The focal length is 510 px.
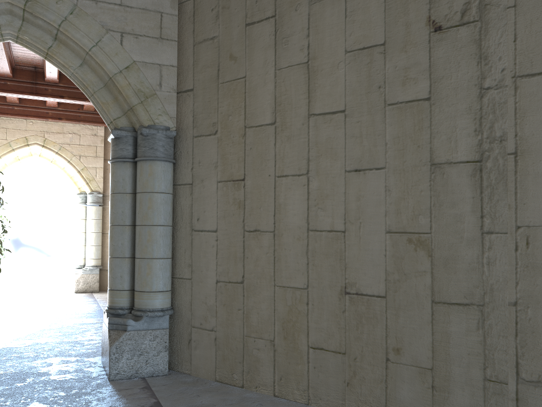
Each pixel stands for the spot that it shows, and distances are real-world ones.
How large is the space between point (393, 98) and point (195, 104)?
1535 mm

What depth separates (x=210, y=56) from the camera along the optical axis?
3.62 m

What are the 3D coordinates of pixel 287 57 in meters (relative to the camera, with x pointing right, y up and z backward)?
(0.10, 0.90, -3.19)

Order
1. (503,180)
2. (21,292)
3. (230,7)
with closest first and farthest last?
(503,180) → (230,7) → (21,292)

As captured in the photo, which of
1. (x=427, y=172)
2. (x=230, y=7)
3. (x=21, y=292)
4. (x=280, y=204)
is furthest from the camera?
(x=21, y=292)

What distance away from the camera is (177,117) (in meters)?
3.80

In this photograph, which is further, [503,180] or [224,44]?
[224,44]

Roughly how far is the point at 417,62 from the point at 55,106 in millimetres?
7449

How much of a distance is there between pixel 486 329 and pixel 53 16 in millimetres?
3224

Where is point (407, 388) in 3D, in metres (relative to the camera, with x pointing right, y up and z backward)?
(0.70, -0.95, -2.57)

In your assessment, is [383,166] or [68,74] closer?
[383,166]

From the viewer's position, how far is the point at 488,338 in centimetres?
234

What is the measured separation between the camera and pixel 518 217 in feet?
7.56

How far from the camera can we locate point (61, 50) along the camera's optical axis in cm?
358

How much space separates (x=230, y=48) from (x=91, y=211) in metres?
6.24

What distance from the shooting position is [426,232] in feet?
8.41

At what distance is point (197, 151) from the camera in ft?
11.9

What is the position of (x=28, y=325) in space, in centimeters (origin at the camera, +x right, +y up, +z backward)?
(-264, -133, -548)

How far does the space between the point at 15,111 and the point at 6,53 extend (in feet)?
8.14

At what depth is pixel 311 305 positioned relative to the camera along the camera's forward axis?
2962mm

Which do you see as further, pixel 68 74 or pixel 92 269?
pixel 92 269

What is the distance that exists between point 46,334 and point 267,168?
3214mm

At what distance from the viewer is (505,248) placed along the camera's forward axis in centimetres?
233
